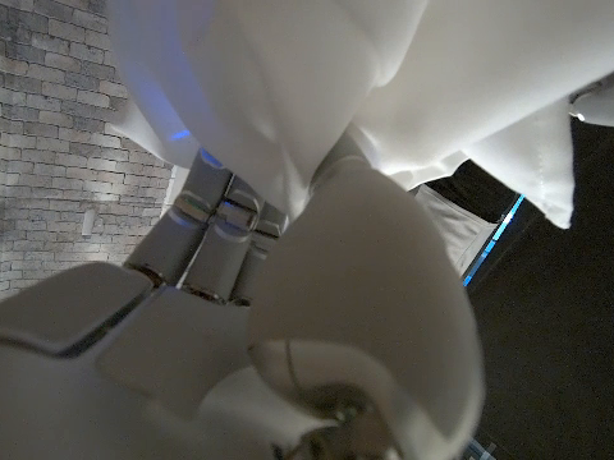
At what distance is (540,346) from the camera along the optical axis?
1392 millimetres

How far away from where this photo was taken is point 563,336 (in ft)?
4.45

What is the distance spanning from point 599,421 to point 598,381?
0.503 feet

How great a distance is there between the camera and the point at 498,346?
1.47 m

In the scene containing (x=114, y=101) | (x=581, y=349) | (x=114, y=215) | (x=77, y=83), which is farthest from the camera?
(x=581, y=349)

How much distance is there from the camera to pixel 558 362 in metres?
1.35

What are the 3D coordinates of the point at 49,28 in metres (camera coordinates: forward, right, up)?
(0.332, -0.306, 0.221)

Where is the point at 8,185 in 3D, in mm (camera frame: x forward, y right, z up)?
(369, -400, 54)

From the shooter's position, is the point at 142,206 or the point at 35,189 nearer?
the point at 35,189

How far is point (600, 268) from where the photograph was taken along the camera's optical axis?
1.32 m

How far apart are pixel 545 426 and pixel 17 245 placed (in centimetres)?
198.7

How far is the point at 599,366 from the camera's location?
50.69 inches

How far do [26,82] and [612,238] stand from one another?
1982 mm

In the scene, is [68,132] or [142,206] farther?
[142,206]

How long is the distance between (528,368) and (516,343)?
0.376 feet

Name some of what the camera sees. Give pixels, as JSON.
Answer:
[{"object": "towel", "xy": [279, 90]}]

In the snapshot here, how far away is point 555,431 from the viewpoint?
4.345ft

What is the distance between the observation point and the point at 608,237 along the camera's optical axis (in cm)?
132.4
